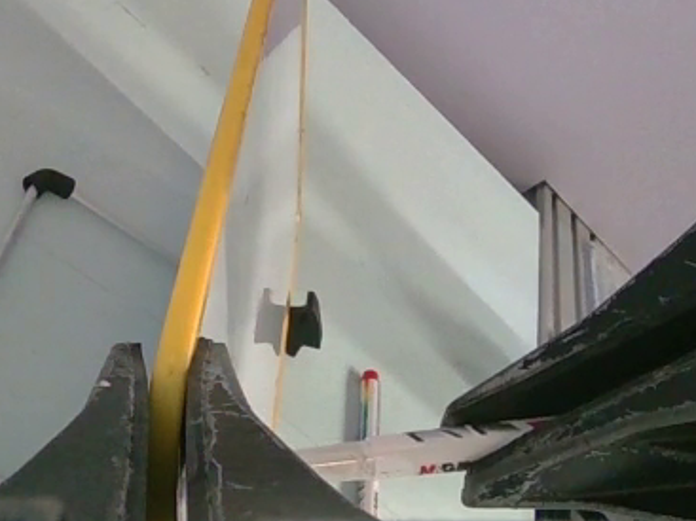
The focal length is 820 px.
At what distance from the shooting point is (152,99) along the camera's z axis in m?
0.471

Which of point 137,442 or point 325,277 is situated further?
point 325,277

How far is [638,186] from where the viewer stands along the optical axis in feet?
2.762

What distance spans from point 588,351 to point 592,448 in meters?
0.021

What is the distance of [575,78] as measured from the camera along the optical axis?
781 millimetres

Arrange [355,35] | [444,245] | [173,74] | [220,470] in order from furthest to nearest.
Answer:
[355,35], [444,245], [173,74], [220,470]

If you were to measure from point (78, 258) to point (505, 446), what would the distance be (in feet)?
0.777

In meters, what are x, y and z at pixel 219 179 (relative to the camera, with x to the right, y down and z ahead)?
(-0.026, -0.016, 0.163)

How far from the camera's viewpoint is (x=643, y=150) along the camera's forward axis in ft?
2.677

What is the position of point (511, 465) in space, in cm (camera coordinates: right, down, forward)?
(3.6, 4.7, 19.6)

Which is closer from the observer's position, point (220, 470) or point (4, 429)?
point (220, 470)

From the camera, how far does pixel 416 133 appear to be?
712 mm

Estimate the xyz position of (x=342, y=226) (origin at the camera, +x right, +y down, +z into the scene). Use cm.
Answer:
(-0.6, -2.3, 54.8)

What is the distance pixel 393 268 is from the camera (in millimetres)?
570

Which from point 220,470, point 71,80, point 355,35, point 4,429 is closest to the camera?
point 220,470

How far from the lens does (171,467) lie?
4.66 inches

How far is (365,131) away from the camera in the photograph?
2.119 feet

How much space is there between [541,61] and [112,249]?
0.508m

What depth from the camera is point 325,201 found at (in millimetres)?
552

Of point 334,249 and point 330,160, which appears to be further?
point 330,160

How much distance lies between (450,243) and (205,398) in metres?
0.551

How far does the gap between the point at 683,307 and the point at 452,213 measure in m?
0.498

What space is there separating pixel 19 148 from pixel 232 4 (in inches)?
10.77
